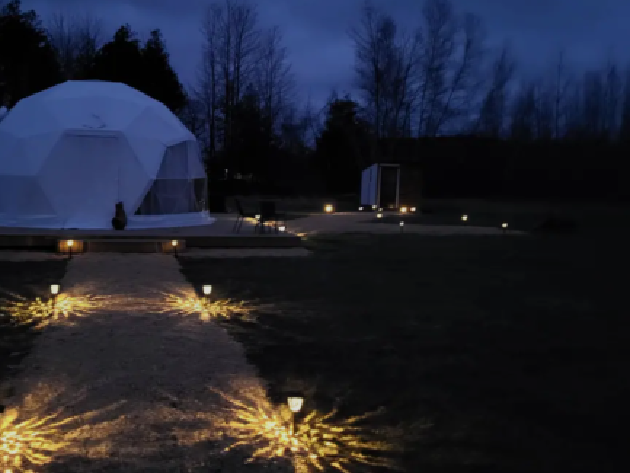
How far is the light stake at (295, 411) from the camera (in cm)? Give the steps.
Opposite edges: (289, 395), (296, 433)
Real span: about 23.2 cm
Apparent span = sqrt((296 - 289)^2 + (433 - 395)^2) = 39 px
Focal length: about 640 px
Distance = focal length * real span / apparent span = 640 * 23.2 / 39 = 380.7 cm
